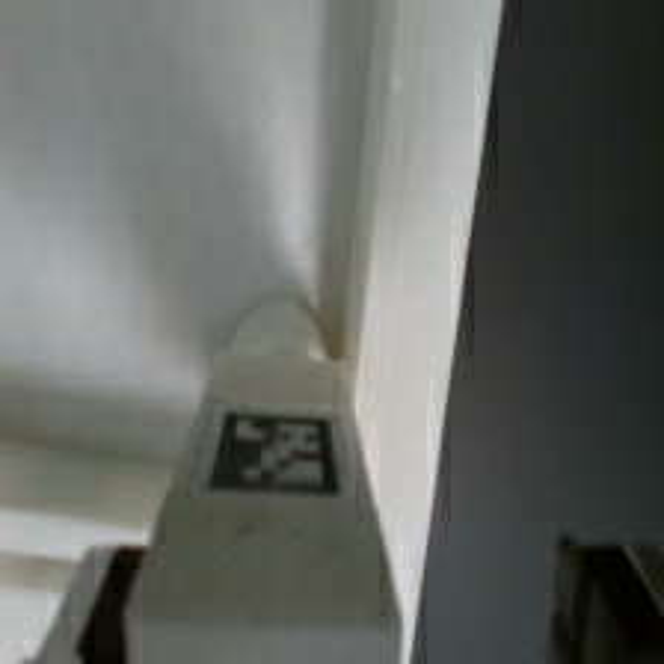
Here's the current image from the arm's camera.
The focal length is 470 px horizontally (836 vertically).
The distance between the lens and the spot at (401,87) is 12 centimeters.
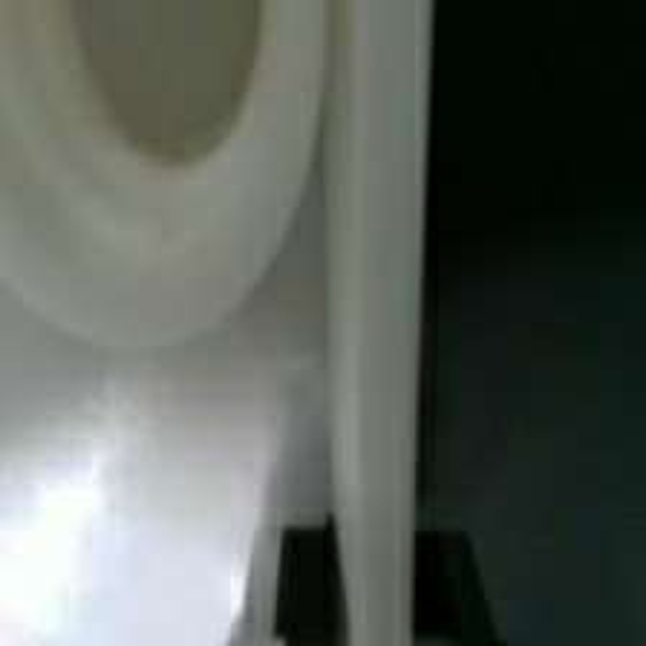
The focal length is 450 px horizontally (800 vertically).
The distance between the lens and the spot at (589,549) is 11 centimeters.
